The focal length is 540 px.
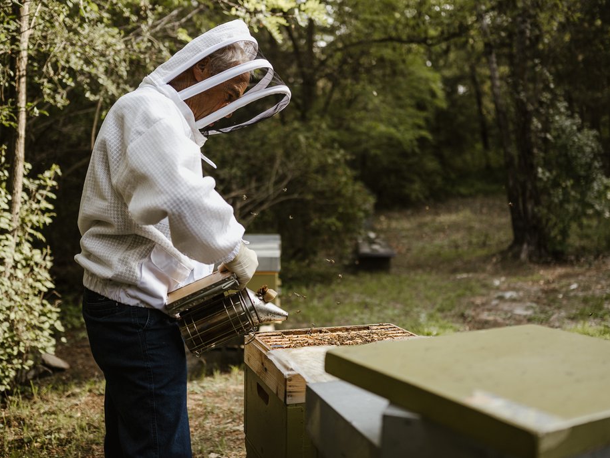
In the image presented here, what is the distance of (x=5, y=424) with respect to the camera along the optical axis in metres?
3.30

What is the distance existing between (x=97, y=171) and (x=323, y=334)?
116cm

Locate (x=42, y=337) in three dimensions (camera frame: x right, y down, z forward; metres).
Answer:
(-1.73, 0.71, 3.58)

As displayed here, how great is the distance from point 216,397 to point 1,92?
8.11 ft

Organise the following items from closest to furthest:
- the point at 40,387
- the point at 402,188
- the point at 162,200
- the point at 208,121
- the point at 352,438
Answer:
the point at 352,438 → the point at 162,200 → the point at 208,121 → the point at 40,387 → the point at 402,188

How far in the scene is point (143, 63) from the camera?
15.5 ft

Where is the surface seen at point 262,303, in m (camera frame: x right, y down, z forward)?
(-0.14, 0.25, 1.83)

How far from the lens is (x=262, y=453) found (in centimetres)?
204

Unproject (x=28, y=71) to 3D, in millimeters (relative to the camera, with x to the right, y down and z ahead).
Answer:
(-2305, -1309, 4524)

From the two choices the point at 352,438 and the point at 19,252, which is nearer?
the point at 352,438

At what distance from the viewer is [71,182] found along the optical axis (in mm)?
6983

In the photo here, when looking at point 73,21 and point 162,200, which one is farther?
point 73,21

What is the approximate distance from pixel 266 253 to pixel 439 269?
5.53m

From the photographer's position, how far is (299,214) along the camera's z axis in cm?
865

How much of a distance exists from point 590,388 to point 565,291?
6.34m

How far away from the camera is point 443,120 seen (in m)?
20.3

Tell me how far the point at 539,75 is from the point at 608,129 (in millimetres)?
3712

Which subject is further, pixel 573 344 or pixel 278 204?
pixel 278 204

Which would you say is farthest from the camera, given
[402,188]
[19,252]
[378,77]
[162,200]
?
[402,188]

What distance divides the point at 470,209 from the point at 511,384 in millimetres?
15828

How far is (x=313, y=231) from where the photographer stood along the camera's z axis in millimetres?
8766

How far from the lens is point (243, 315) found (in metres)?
1.74

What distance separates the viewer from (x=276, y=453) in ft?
6.12
